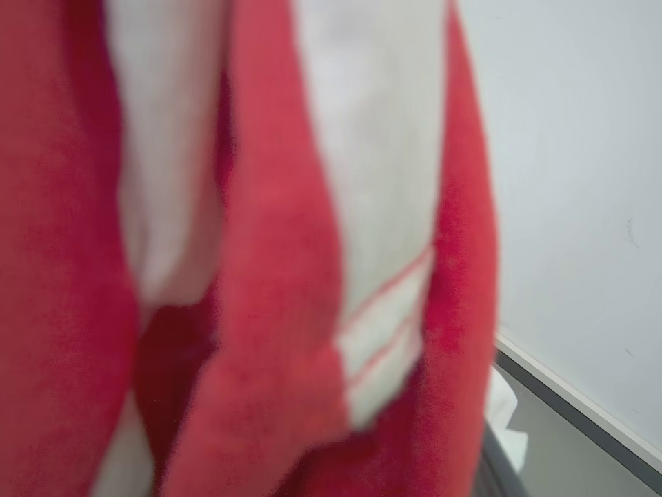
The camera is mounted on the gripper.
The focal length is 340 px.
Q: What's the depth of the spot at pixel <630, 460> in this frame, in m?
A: approx. 0.448 m
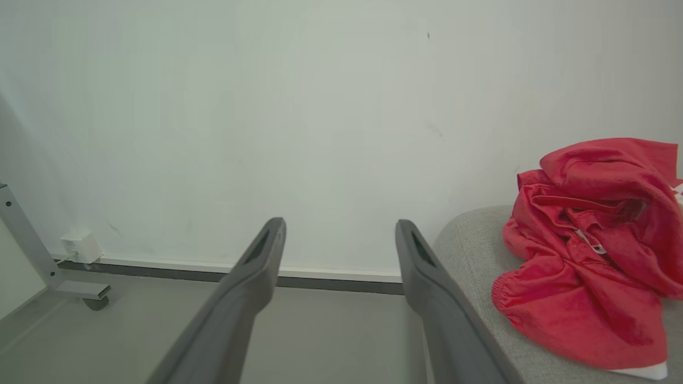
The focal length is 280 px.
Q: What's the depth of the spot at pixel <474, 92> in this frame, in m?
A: approx. 0.500 m
